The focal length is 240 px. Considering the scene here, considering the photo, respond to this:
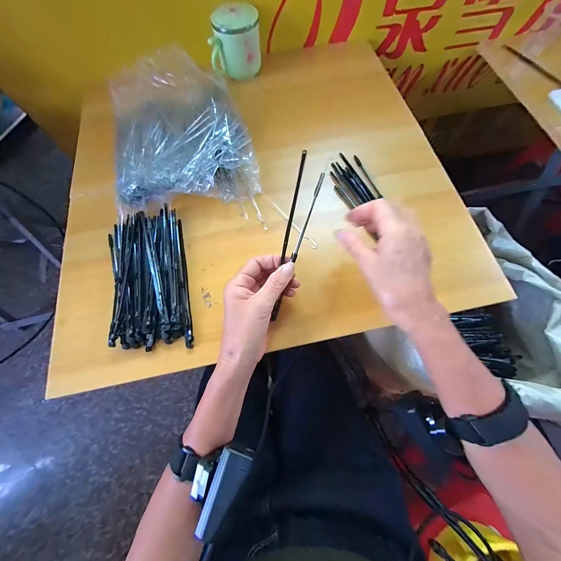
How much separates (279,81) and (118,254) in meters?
0.446

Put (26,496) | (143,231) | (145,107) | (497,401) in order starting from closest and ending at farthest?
(497,401), (143,231), (145,107), (26,496)

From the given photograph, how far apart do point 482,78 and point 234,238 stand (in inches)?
31.80

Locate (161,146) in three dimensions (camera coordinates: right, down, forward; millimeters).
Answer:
(-182, -205, 367)

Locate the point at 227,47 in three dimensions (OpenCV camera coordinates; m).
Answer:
(-0.094, -0.409, 0.422)

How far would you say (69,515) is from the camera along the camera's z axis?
0.651 metres

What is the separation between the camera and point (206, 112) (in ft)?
1.284

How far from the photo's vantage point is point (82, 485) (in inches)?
26.37

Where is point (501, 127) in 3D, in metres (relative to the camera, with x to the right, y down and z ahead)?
(0.812, -0.564, 0.885)

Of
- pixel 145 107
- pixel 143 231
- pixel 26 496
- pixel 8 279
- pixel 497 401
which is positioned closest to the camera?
pixel 497 401

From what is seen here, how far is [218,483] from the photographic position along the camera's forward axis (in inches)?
8.46

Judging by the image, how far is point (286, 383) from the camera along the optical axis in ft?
1.412

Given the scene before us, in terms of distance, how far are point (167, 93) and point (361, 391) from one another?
0.591 m

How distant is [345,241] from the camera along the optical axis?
0.896 feet

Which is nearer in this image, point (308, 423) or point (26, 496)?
point (308, 423)

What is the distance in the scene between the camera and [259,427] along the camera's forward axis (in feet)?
1.293

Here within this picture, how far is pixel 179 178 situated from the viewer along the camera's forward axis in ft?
1.129

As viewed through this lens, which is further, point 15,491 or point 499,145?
point 499,145

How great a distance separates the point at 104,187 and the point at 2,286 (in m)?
0.838

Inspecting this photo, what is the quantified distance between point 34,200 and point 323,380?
0.849 metres

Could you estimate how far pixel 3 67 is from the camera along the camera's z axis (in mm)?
433

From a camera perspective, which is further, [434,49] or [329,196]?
[434,49]

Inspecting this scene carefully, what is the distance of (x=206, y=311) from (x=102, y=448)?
73.6 centimetres
